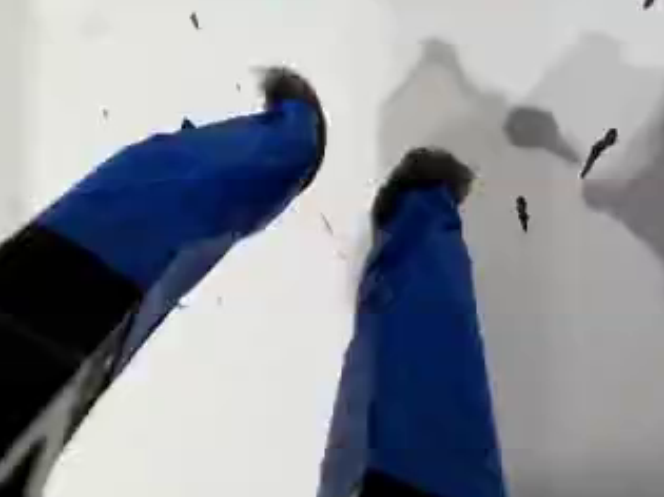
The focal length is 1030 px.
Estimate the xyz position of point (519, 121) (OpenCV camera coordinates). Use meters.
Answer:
(0.033, -0.023, 0.181)

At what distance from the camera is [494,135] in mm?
184

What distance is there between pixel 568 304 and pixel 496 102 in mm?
38

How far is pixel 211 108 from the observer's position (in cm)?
21.6

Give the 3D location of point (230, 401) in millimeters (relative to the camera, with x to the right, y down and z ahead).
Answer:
(-22, 34, 228)

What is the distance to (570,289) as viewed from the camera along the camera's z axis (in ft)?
0.595

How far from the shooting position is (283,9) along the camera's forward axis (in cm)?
20.3

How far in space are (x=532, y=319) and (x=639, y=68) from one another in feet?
0.159

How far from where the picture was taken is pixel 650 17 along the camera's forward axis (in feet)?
0.544

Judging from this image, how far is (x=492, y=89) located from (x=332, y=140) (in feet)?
0.115

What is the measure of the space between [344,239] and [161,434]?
7.1 centimetres

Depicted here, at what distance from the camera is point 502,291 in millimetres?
188

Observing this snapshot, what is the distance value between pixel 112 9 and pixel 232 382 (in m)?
0.085

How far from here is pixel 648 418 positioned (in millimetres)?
178

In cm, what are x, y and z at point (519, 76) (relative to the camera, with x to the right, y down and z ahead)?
(3.3, -3.0, 17.9)

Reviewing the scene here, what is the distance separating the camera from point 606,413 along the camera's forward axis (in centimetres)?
18.2

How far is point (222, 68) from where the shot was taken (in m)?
0.213

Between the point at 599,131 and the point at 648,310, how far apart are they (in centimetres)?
3.2
